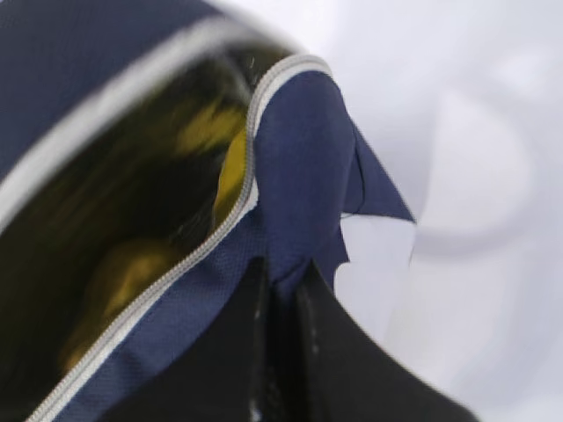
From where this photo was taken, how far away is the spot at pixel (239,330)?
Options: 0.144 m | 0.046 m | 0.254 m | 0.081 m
0.081 m
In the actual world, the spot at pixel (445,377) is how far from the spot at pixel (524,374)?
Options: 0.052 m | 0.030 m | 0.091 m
0.052 m
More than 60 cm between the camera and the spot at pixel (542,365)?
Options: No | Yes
No
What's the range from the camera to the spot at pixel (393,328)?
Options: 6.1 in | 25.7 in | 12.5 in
12.5 in
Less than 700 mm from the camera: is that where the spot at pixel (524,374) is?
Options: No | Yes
Yes
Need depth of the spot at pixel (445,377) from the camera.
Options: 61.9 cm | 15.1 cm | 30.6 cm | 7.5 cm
30.6 cm
